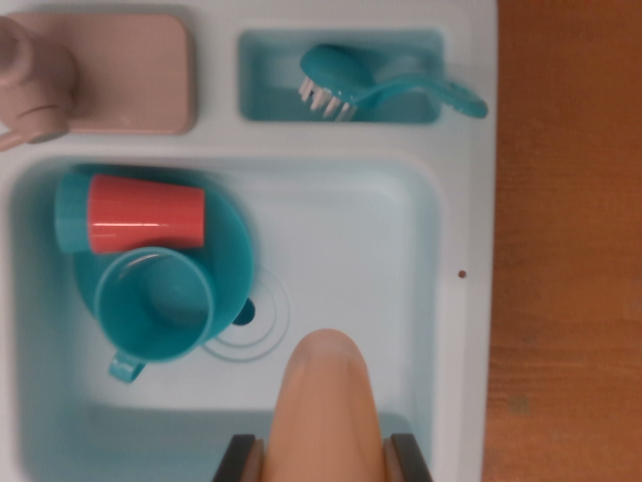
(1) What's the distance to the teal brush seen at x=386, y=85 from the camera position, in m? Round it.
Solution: It's roughly 0.27 m from the lens.
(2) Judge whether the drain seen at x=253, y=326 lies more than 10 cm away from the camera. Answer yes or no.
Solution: Yes
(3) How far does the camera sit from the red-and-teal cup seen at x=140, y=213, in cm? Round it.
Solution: Around 30 cm.
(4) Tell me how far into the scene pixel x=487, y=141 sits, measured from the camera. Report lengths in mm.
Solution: 278 mm from the camera.
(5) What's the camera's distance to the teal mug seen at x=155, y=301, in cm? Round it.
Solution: That's 35 cm.
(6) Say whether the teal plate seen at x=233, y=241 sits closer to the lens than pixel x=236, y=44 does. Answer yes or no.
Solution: No
